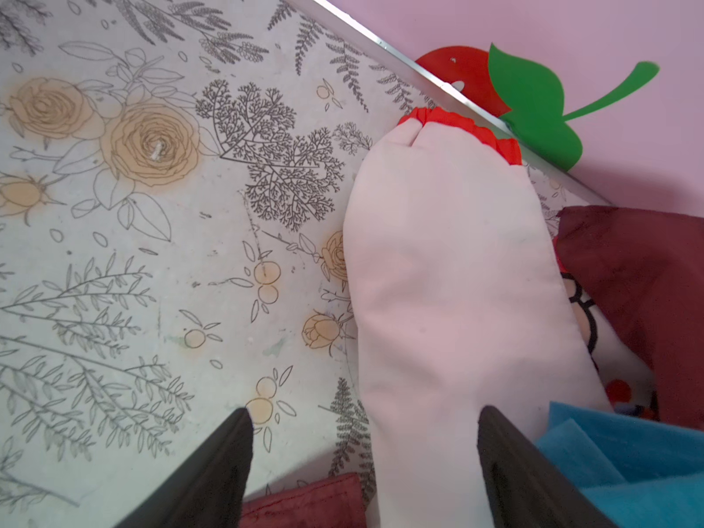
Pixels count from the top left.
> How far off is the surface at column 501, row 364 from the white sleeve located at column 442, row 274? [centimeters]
About 4.5cm, straight-line.
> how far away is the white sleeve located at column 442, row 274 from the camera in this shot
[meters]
About 0.139m from the camera.
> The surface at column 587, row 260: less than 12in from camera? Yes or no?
yes
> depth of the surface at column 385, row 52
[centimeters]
19.4cm, roughly.
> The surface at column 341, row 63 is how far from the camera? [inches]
The depth is 7.0in.
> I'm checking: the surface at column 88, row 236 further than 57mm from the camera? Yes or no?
yes
